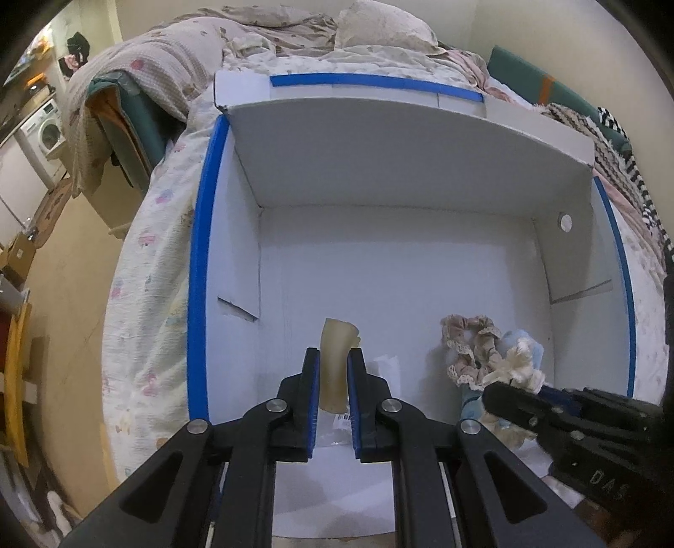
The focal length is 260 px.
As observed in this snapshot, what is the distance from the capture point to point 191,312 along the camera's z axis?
0.098 meters

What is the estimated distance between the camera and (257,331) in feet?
0.686

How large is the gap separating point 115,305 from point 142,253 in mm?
70

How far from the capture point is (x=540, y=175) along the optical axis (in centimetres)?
17.3

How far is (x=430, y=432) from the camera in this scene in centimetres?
6.5

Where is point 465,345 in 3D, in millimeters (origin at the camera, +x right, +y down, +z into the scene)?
(109, 49, 193)

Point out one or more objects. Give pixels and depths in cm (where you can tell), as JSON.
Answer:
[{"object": "washing machine", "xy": [46, 130]}, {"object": "pink scrunchie", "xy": [468, 345], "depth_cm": 19.3}, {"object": "white cardboard box", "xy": [396, 269], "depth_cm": 23.0}, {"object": "small white label", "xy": [383, 366], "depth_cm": 20.7}, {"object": "floral bedspread", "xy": [155, 261], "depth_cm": 23.5}]

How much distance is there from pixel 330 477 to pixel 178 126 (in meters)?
0.598

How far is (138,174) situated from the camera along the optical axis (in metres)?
0.345

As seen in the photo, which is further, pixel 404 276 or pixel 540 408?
pixel 404 276

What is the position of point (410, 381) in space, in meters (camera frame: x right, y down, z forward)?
(0.066, 0.081, 0.205)

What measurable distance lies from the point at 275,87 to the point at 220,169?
0.899ft

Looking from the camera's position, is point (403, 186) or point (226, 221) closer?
point (226, 221)

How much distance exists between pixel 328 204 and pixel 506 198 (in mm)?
189

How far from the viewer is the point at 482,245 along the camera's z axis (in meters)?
0.241

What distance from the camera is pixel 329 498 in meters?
0.164

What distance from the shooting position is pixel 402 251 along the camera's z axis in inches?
9.26

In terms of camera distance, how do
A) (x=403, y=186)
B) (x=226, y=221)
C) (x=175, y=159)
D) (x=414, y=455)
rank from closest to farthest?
1. (x=414, y=455)
2. (x=226, y=221)
3. (x=403, y=186)
4. (x=175, y=159)
